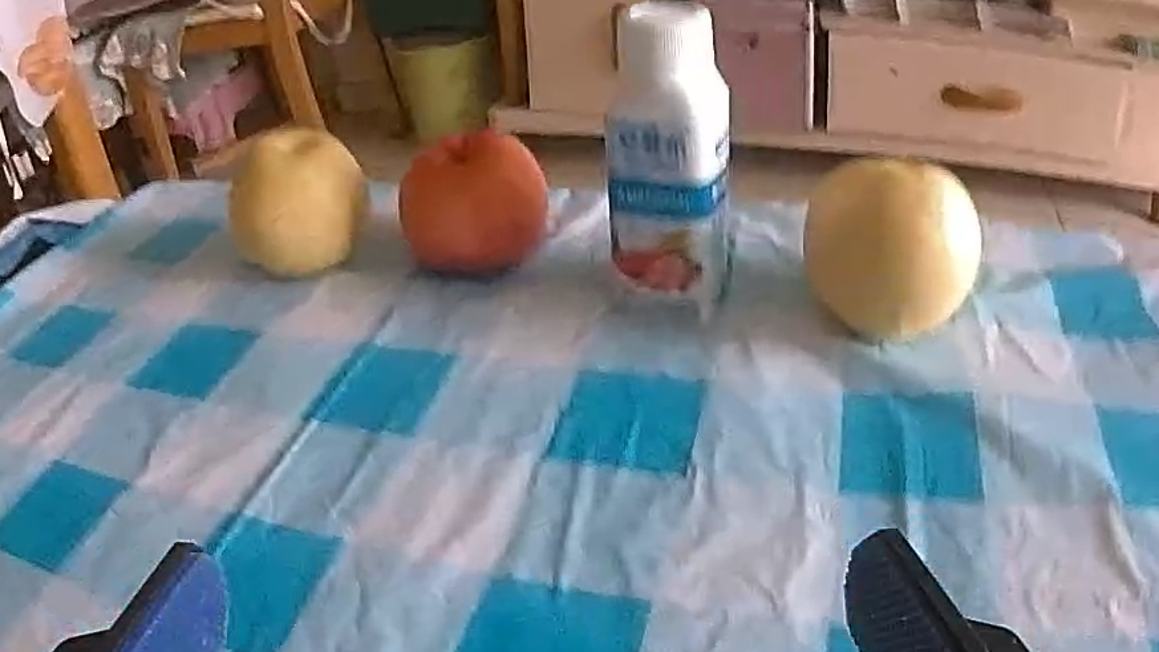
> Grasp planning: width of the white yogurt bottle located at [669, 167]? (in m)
0.052
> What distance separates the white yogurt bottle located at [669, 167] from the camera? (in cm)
32.7
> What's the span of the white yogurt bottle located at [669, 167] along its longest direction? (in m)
0.128
